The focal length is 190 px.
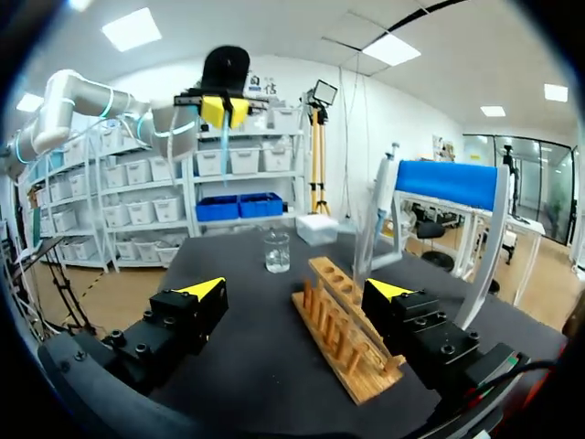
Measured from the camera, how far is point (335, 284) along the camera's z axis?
10.29 inches

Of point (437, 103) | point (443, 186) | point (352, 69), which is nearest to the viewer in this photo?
point (443, 186)

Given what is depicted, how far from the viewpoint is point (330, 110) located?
2.427m

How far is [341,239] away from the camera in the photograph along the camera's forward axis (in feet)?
2.168

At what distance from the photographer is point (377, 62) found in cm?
199.3

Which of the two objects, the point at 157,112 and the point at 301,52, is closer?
the point at 157,112

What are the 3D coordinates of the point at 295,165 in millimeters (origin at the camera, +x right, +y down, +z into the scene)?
(-9, -563, 2186)

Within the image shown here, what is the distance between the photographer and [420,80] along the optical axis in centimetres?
219.4

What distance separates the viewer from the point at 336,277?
28.6cm

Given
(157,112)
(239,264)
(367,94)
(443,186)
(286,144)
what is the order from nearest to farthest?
(443,186)
(157,112)
(239,264)
(286,144)
(367,94)

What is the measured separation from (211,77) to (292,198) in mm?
2314

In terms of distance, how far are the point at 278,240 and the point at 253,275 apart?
0.109 m

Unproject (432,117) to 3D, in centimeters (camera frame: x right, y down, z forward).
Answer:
(309.8, -218.5, 315.9)

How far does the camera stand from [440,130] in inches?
130.12

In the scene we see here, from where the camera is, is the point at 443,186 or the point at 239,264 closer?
the point at 443,186

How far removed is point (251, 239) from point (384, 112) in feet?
10.559

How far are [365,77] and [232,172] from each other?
2.686 metres

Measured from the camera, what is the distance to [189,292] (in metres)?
0.076

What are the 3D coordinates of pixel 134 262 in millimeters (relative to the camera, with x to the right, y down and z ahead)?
(-1811, 541, 1541)

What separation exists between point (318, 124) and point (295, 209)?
0.993 meters

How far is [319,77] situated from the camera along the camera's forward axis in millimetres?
2261

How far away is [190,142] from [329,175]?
7.881 feet

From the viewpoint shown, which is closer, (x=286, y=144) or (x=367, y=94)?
(x=286, y=144)
